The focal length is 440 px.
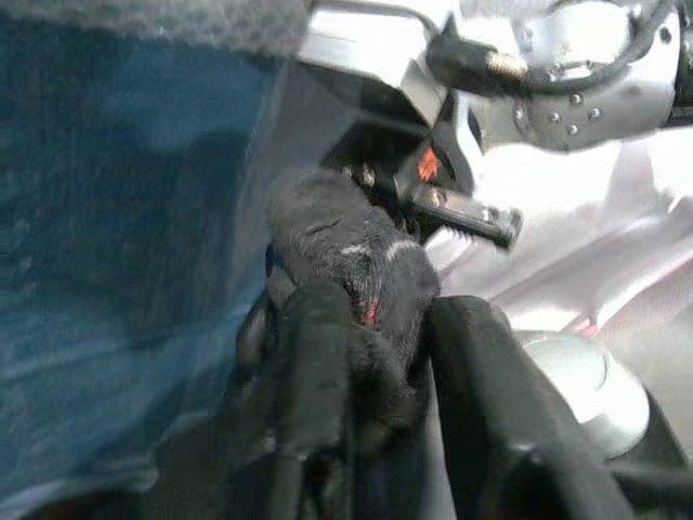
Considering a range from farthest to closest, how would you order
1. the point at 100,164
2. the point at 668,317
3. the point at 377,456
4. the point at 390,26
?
the point at 668,317 → the point at 100,164 → the point at 390,26 → the point at 377,456

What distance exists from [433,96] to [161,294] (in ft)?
0.825

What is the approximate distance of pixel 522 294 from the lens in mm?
451

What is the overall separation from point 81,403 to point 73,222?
200 millimetres

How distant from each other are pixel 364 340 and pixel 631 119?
0.603 ft

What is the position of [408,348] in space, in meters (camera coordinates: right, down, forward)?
(0.011, 0.019, 0.093)

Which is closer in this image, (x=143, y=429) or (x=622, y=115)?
(x=622, y=115)

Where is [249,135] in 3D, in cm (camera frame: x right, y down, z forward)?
(-6.1, -7.1, 25.6)

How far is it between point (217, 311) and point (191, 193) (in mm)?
143

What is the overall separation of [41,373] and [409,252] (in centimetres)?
30.7

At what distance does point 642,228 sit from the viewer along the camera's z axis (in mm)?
372

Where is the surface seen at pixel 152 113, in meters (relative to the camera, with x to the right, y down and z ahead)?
(-0.095, -0.068, 0.205)

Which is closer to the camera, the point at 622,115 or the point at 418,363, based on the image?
the point at 418,363

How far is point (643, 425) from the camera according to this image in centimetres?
26.4

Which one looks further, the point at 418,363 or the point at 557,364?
the point at 557,364

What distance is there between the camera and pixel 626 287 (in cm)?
37.5

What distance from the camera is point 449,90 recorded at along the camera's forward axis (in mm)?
147

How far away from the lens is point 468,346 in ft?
0.244

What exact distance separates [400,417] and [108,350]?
0.998 feet

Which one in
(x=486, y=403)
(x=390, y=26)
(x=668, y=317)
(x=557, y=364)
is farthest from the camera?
(x=668, y=317)

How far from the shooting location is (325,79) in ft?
0.468

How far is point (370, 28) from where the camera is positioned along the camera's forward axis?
0.397 ft

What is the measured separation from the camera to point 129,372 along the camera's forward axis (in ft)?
1.182
